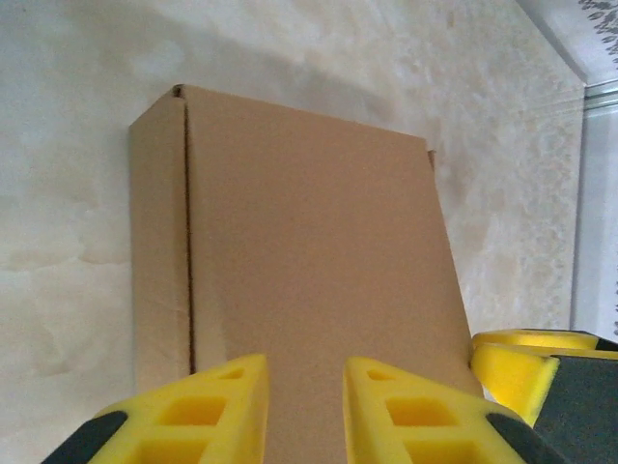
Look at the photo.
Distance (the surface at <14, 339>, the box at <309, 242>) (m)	0.115
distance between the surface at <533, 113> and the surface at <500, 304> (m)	0.229
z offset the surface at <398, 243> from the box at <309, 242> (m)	0.032
